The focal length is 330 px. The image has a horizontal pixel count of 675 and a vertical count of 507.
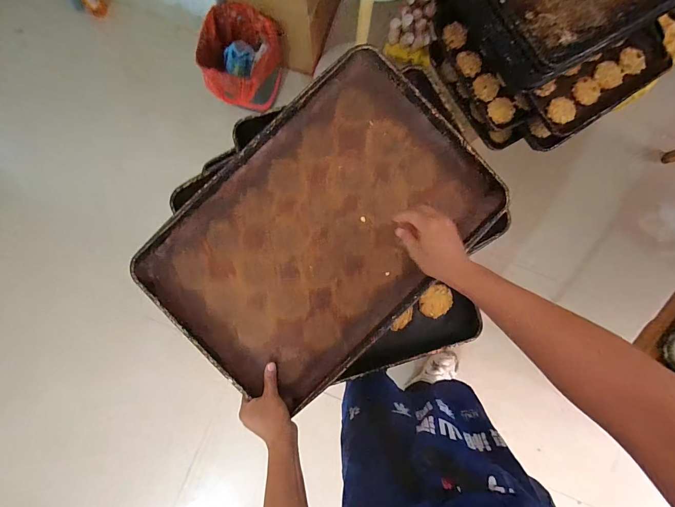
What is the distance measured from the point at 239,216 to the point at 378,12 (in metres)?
1.080

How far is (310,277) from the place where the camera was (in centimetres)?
62.7

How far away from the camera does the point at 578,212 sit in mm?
1366

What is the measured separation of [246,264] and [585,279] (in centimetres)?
145.4

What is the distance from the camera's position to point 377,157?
24.45 inches

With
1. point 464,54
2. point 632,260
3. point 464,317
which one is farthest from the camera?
point 632,260

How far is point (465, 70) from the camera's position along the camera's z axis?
95.6 cm

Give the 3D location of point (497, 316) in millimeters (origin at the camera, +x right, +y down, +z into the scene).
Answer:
(208, 82, 426)

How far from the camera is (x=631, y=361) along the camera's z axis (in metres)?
0.317

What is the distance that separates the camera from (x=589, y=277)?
139.3cm

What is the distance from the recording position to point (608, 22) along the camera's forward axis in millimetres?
810

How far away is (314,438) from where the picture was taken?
48.30 inches

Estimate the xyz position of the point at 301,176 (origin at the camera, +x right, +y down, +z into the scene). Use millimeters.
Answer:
(-69, -147, 629)

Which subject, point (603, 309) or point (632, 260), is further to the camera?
point (632, 260)

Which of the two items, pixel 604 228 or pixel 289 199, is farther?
pixel 604 228

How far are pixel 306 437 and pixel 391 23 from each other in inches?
63.08

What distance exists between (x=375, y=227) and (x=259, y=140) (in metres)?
0.264

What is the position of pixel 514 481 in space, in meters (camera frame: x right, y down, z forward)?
(0.265, 0.341, 0.490)

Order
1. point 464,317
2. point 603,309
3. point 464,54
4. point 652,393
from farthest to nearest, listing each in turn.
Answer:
point 603,309 > point 464,54 > point 464,317 > point 652,393

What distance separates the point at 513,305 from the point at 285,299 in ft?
1.265

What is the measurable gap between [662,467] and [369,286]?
0.428m

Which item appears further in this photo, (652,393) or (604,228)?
(604,228)

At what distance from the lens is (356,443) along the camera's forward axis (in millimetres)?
584
